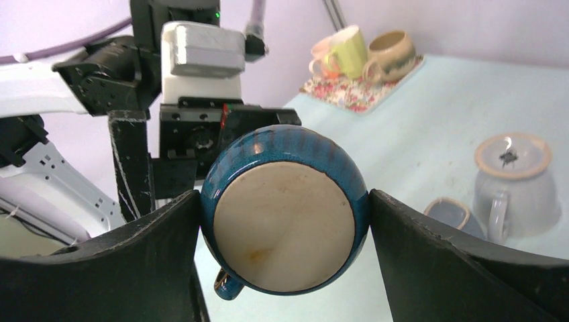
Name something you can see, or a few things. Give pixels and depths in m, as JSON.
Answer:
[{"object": "grey mug", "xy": [512, 178], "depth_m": 0.291}, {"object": "smaller grey cup", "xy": [447, 215], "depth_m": 0.302}]

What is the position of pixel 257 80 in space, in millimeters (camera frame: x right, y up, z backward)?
(-87, 248, -873)

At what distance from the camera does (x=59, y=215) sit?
0.724m

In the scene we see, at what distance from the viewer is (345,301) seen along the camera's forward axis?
38.3 cm

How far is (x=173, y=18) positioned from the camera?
0.722 ft

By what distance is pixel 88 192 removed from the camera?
1.560 feet

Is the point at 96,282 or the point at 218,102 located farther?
the point at 218,102

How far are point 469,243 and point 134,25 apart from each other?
0.276 m

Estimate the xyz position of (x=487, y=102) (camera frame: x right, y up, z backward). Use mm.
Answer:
(345, 103, -492)

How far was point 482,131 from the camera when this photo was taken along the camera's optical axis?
1.501 ft

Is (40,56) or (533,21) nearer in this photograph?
(533,21)

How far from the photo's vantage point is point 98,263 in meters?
0.065

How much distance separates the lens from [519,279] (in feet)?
0.171

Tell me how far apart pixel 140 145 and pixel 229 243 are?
104mm

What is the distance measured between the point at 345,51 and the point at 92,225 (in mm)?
646

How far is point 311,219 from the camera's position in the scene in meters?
0.122

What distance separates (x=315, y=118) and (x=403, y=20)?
0.310 m
